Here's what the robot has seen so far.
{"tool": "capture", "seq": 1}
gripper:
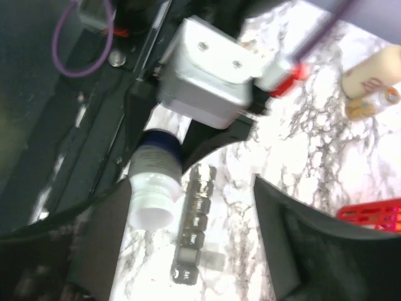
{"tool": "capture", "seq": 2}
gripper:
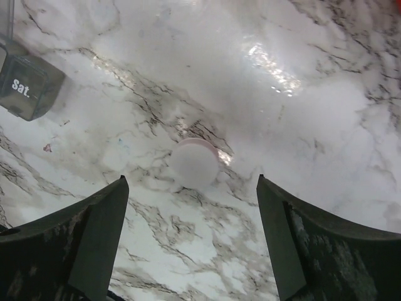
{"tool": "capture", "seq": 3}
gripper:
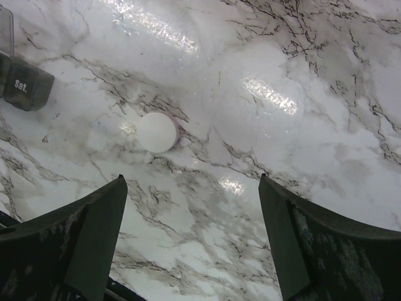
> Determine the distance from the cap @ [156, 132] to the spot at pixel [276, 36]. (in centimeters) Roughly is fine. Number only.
14
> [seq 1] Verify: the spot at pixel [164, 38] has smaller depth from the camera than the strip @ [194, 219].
No.
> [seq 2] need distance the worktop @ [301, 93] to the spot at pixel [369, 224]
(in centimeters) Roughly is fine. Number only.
14
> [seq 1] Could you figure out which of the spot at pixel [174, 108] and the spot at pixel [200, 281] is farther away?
spot at pixel [200, 281]
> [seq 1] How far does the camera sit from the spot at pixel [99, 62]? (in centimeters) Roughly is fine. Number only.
45
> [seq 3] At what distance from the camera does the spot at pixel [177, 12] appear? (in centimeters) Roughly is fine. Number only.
22
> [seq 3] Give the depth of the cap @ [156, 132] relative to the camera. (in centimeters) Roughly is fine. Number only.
23
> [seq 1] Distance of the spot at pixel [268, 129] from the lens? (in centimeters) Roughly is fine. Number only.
51
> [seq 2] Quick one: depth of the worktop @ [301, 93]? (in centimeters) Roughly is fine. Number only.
18
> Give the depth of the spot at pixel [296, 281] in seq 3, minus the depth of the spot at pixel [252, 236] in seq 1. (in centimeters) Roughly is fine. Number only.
-37
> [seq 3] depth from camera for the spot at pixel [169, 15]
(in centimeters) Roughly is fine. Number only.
22
